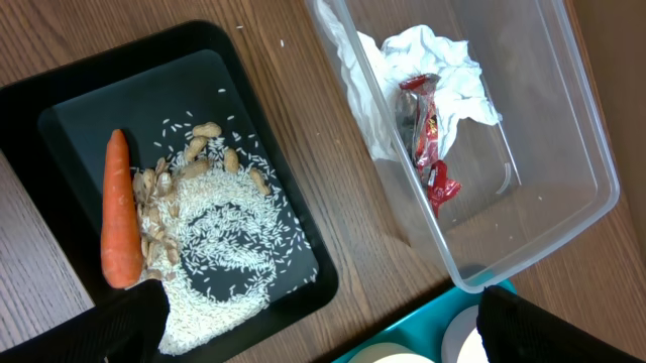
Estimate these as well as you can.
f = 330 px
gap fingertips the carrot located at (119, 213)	24.7 cm
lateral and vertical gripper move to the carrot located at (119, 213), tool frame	left by 17.1 cm / down by 7.1 cm
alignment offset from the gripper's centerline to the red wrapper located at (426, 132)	right by 9.5 cm / down by 2.0 cm
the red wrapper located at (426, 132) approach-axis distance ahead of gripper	22.4 cm
